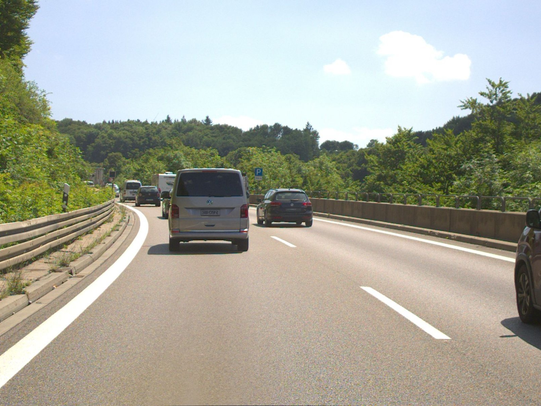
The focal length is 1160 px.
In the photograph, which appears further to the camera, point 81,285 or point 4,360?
point 81,285

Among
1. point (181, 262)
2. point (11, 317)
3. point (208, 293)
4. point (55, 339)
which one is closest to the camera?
point (55, 339)

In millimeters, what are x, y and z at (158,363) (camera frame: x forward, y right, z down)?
(10040, -975, 1387)

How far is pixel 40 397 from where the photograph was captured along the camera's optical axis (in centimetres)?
843

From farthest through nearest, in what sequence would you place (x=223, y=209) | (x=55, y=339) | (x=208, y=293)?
(x=223, y=209), (x=208, y=293), (x=55, y=339)

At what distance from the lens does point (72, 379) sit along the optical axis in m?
9.00

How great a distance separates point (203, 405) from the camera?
26.7 ft

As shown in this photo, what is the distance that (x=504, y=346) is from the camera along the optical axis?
11287mm

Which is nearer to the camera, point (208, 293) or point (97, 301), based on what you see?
point (97, 301)

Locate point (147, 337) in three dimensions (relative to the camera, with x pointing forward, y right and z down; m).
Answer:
(11.61, -1.23, 1.34)

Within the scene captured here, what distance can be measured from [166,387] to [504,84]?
55164mm

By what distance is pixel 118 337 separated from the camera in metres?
11.8

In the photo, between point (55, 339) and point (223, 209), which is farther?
point (223, 209)

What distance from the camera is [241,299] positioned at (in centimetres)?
1562

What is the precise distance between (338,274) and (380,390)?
11134 mm

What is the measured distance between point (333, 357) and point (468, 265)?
12.6m

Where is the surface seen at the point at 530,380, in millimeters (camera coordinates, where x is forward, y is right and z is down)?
(9292, 2071, 1409)

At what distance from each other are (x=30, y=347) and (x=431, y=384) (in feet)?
13.1

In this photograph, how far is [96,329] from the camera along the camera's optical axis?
1216 centimetres

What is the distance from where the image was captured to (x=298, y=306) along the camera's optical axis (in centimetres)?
1496

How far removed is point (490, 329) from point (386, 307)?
2276mm

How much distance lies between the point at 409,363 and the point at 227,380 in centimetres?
179

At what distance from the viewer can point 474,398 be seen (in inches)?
334
